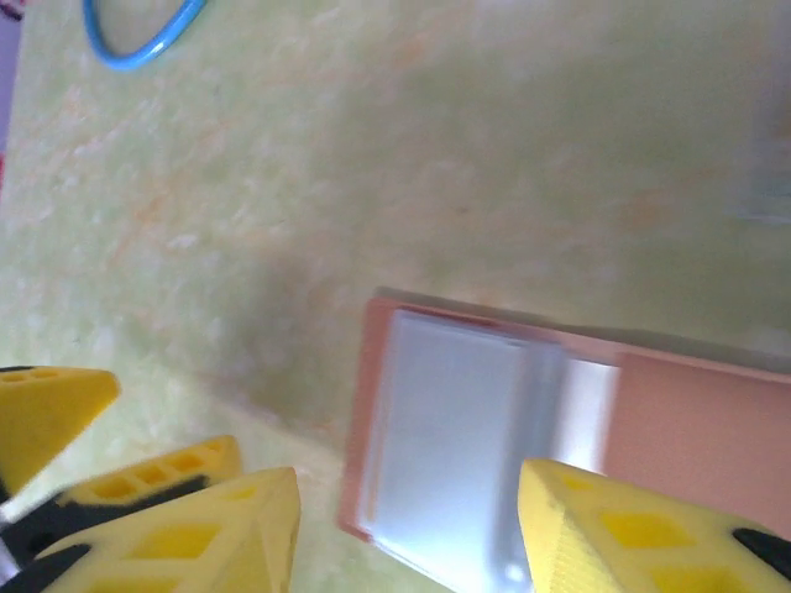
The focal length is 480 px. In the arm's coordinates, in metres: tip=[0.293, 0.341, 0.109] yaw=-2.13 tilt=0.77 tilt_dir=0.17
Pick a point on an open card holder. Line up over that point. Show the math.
Open card holder: at (470, 420)
Going straight down, the gripper lands at: (549, 421)
Gap right in the picture ≈ -0.028 m
Gap up in the picture ≈ 0.000 m
Picture right, in the arm's axes = (cos(yaw), sin(yaw)) = (cos(-2.13), sin(-2.13)) = (-0.531, -0.848)
Picture up, in the arm's axes = (-sin(yaw), cos(yaw)) = (0.848, -0.531)
Move = gap right × picture right + gap up × picture up = -0.028 × (-0.531, -0.848) + 0.000 × (0.848, -0.531) = (0.015, 0.024) m
Goal = tip + move = (0.293, 0.341) + (0.015, 0.024) = (0.308, 0.365) m
Distance to move = √(0.015² + 0.024²) = 0.028 m
Lined up before the move (within 0.02 m)? 0.028 ≥ 0.02, so no
